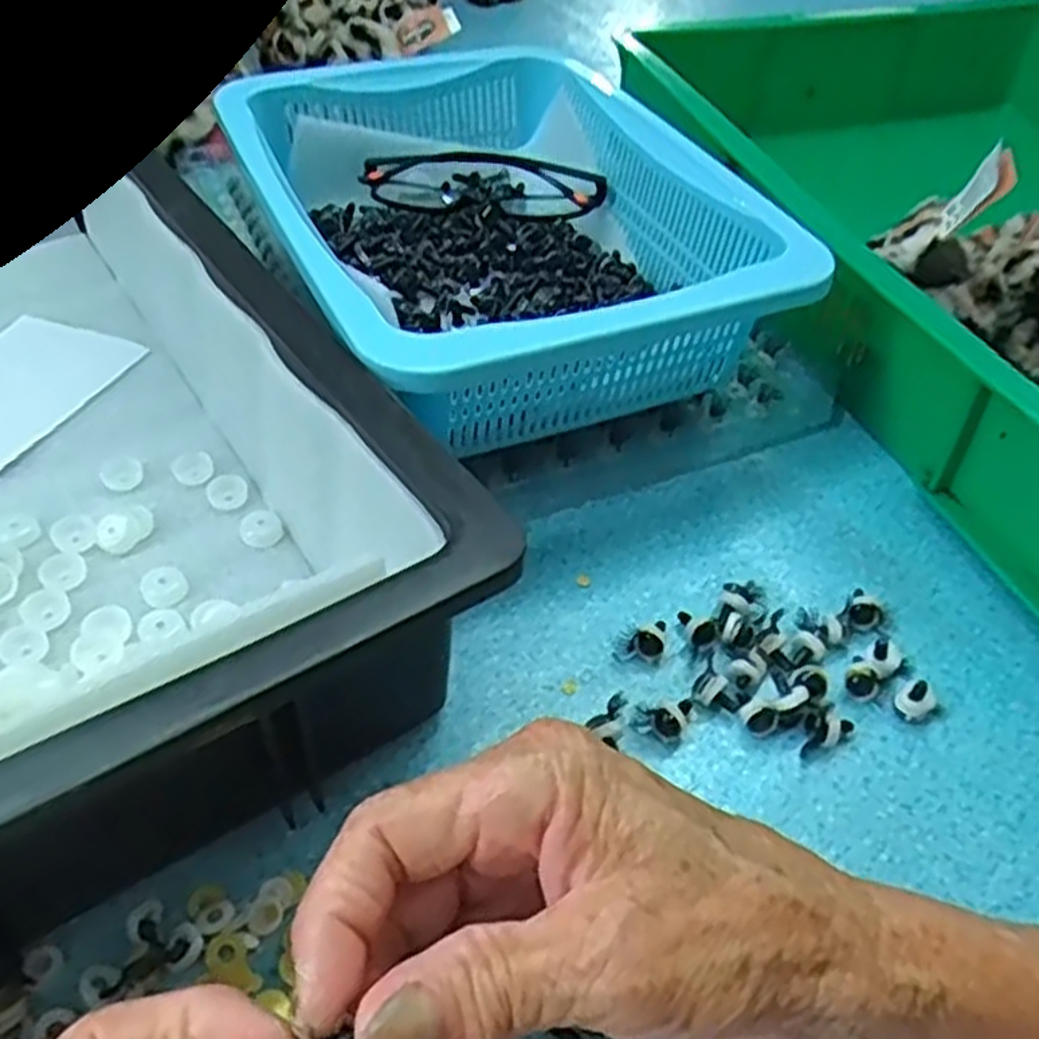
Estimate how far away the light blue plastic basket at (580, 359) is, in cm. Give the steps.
Edges: (275, 242), (827, 246)
Real size ≈ 28.1 cm
Size in the image = √((827 − 275)² + (246 − 242)²) = 552 px
Focal length ≈ 920 px
Depth = focal length × real size / size in the image = 920 × 28.1 / 552 = 46.8 cm
